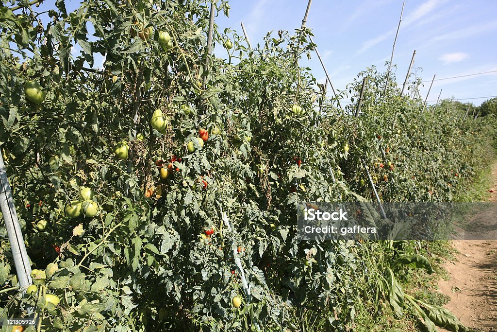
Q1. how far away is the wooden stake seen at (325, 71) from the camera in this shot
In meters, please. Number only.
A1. 3.25

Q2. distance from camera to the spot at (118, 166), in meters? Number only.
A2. 1.77

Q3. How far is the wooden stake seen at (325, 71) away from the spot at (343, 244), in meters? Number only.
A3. 1.44

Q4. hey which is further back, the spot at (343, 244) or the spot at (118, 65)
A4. spot at (343, 244)

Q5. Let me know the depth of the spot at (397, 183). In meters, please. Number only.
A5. 3.83

